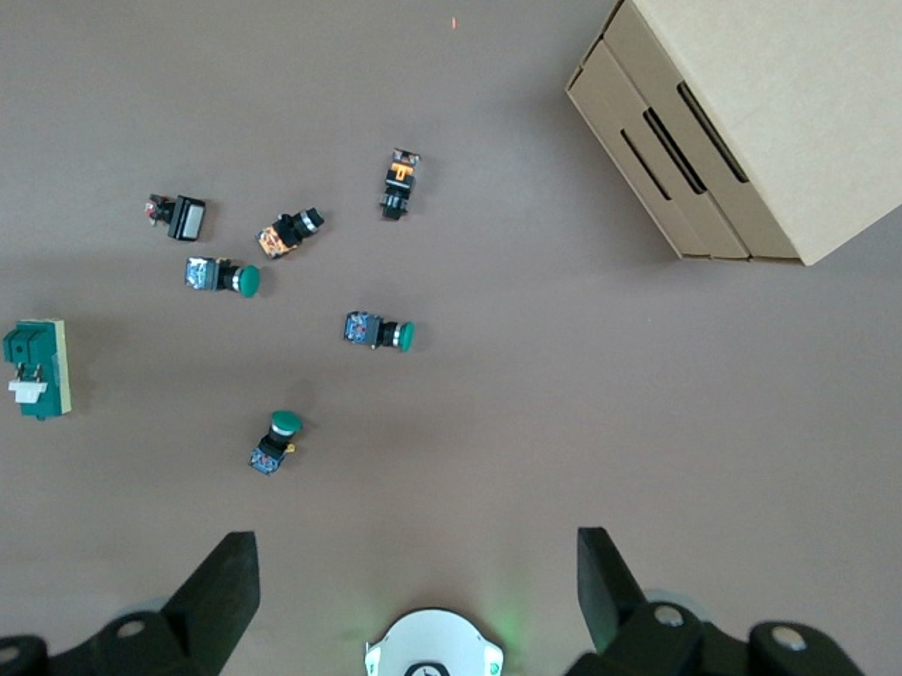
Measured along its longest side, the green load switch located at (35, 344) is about 12.6 cm.
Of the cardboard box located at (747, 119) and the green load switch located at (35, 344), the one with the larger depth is the green load switch.
